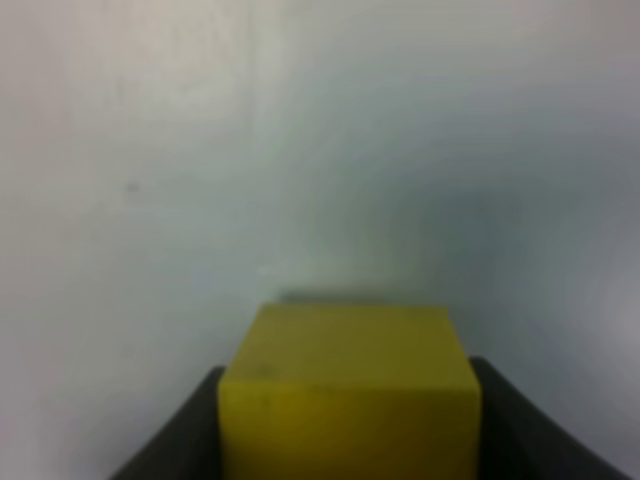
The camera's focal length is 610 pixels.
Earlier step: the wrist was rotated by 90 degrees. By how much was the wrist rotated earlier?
The wrist was rotated by 90 degrees.
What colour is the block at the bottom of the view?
The block is yellow.
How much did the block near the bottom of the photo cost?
Can't tell from the photo.
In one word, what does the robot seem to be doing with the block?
Grasping
I want to know how far the spot at [321, 386] is from the camera. [mm] Roughly is fine.
96 millimeters
Find the depth of the yellow block at [350, 385]. [mm] Roughly is fine.
95 millimeters
Depth of the spot at [459, 229] from the viewer (mm)? Roughly is fine.
146 millimeters
